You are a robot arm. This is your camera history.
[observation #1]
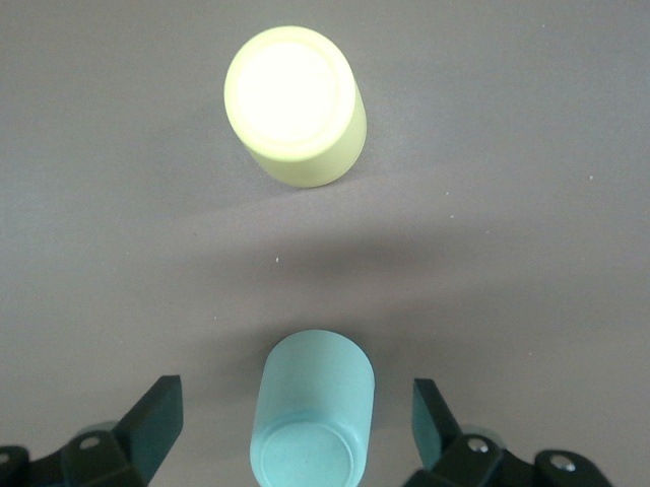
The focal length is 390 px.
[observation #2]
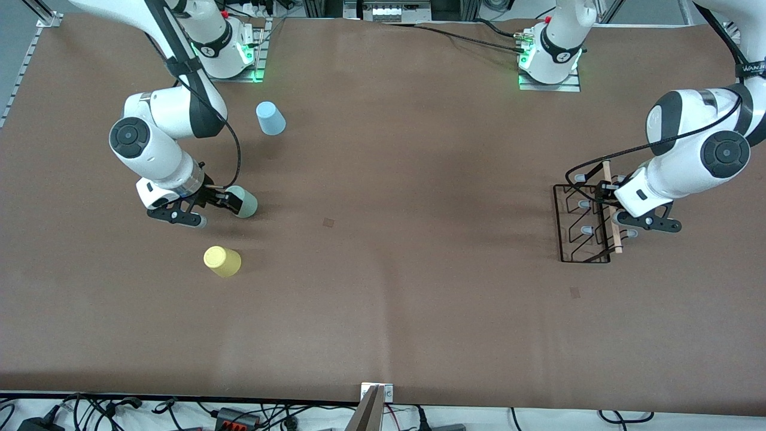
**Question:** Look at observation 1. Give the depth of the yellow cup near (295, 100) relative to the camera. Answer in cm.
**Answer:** 16 cm.

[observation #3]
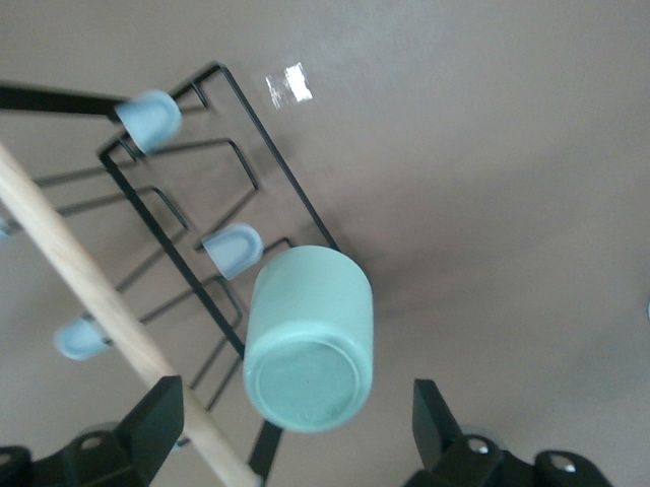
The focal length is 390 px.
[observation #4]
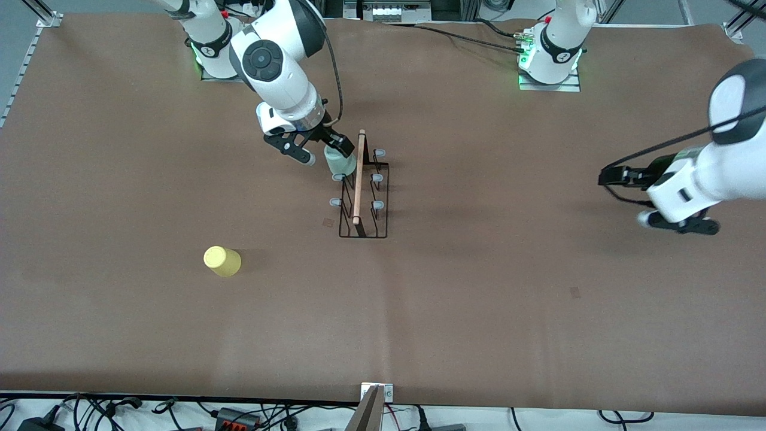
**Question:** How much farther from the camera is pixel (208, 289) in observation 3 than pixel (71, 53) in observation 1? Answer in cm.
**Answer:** 11 cm.

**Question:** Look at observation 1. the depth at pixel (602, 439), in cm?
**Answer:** 26 cm.

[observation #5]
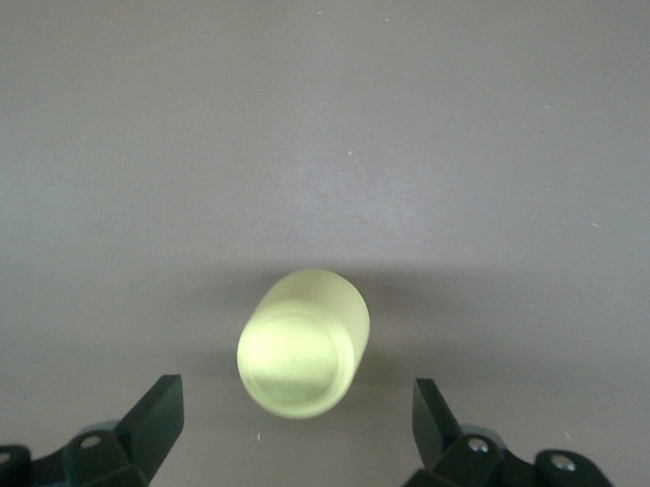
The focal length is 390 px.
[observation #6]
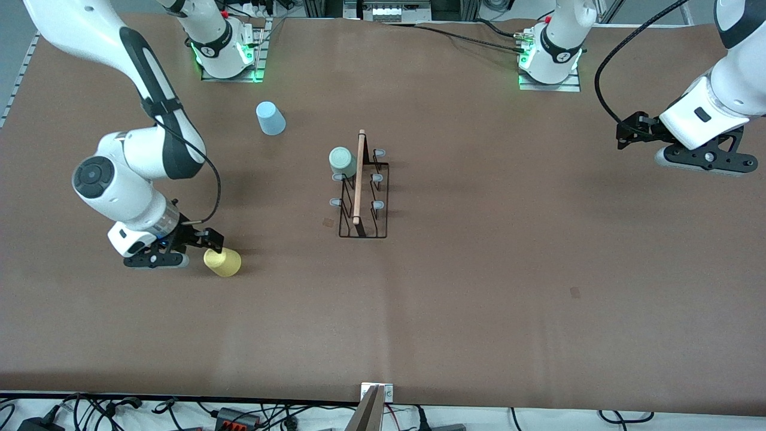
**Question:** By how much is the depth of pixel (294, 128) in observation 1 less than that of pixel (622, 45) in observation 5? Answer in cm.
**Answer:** 9 cm.

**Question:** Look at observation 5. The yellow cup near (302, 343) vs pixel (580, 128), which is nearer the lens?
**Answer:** The yellow cup near (302, 343).

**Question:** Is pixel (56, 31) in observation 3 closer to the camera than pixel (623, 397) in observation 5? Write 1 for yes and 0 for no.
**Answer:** 0

